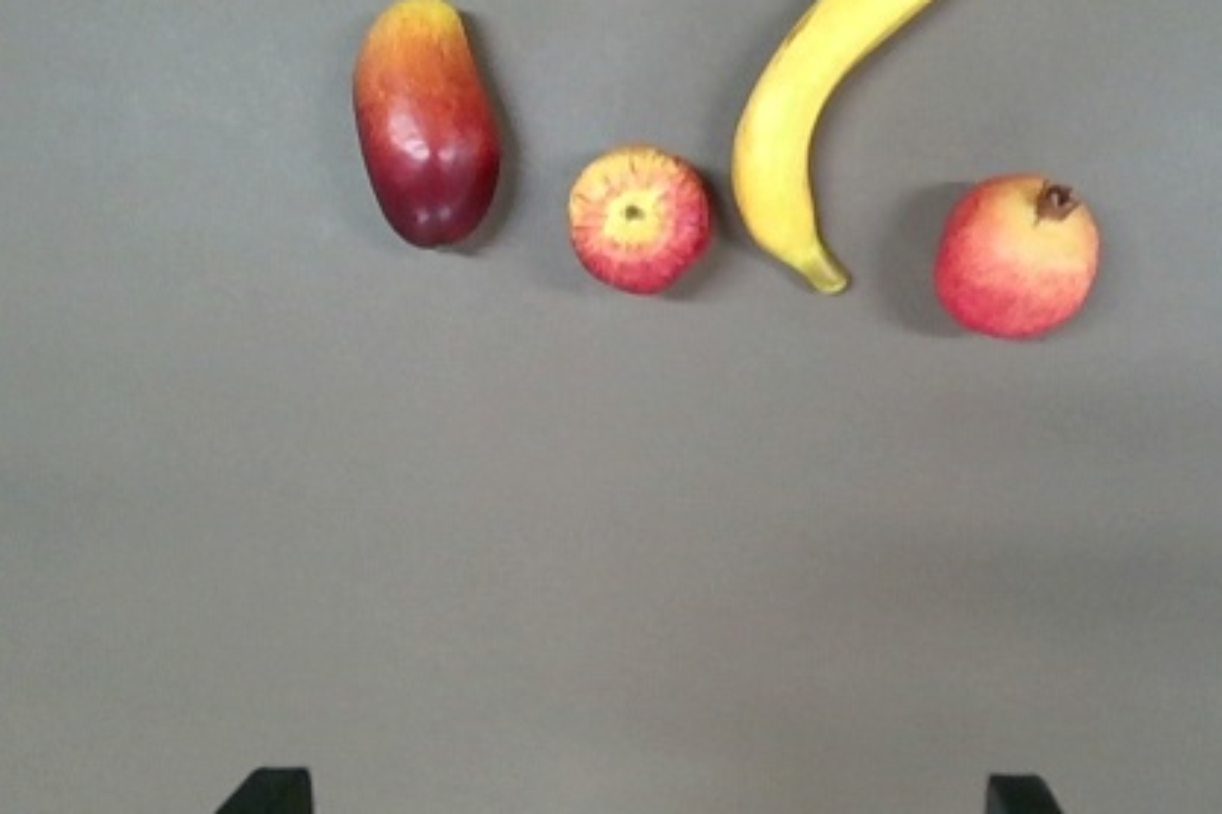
To tow the yellow banana farther from the red-orange crowned fruit at (1017, 257), which way should the robot drag it, left or right?
left

If the arm carries something sideways from the mango to the red-orange crowned fruit at (1017, 257), which direction does it move across the picture, left or right?
right

To shove the yellow banana toward the middle of the image, which side of it do you press on, left or right?
right

